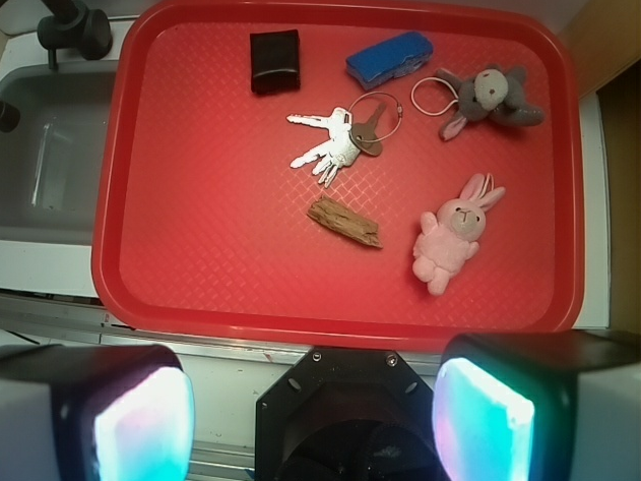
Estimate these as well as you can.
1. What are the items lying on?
a red tray
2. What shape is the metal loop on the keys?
round
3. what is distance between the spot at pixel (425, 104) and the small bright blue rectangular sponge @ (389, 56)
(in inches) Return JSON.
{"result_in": 2.0}
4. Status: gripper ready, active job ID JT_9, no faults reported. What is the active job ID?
JT_9
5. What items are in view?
keys, two plush toys, a black wallet-like item, a folded blue item, a piece of wood
